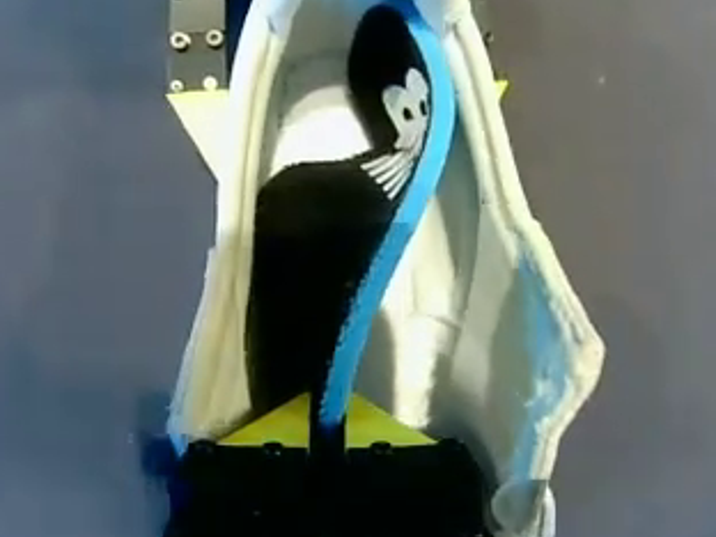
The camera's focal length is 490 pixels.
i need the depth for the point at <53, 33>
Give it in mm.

186 millimeters

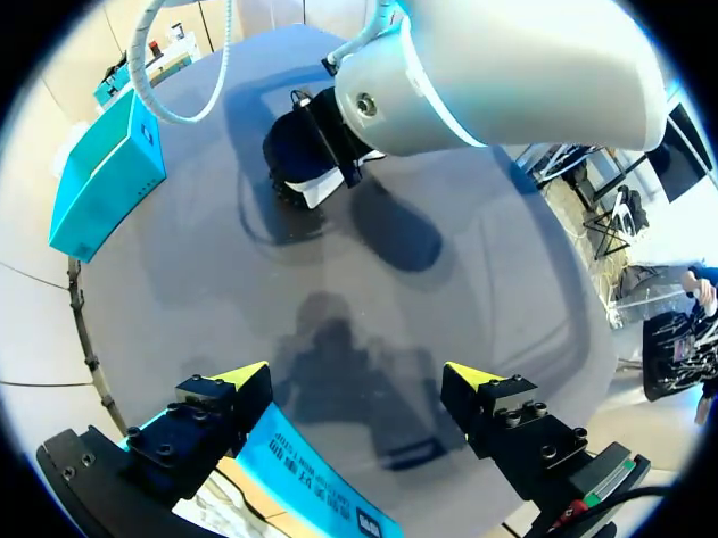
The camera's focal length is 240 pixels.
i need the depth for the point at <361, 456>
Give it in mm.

258 millimeters

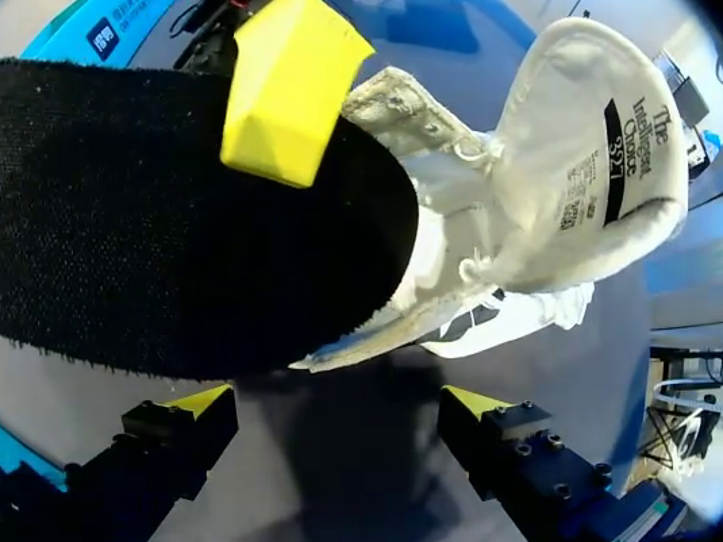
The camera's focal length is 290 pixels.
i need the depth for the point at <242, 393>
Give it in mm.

162 millimeters

